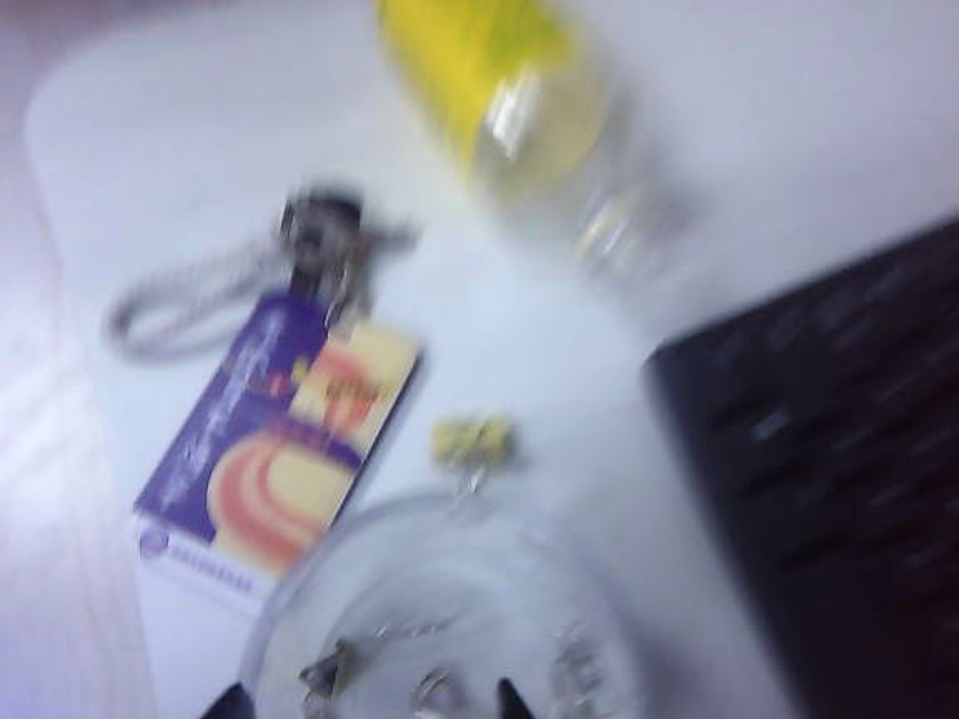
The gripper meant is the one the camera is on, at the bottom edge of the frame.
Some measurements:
Question: How close are the fingertips to the black keyboard at [818, 406], distance-wise? [cm]
Answer: ~19.4 centimetres

